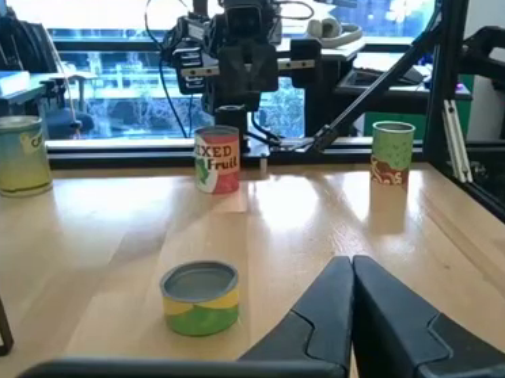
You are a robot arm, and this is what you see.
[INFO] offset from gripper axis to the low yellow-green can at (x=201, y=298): 3.9 inches left, 5.8 inches down
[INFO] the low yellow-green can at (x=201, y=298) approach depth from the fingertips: 8.6 inches
